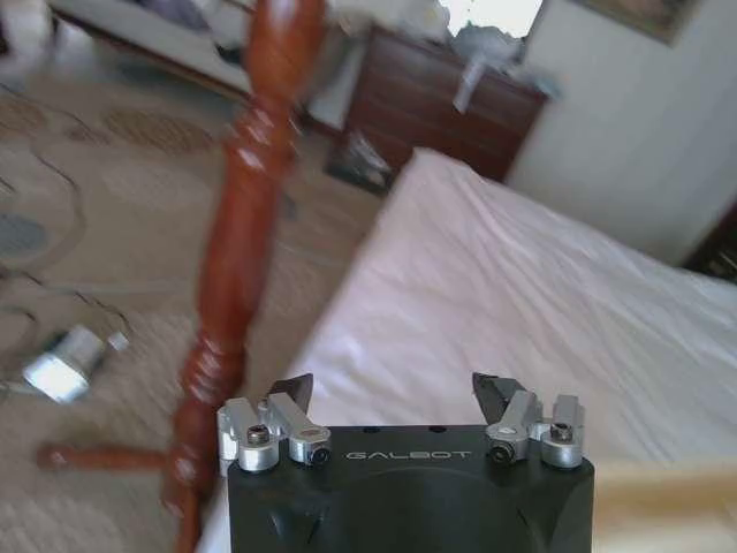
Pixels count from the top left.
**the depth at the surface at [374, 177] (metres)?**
2.90

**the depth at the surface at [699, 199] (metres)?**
3.25

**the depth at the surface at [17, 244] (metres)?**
1.43

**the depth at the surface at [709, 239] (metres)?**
3.24

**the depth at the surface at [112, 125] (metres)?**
2.36

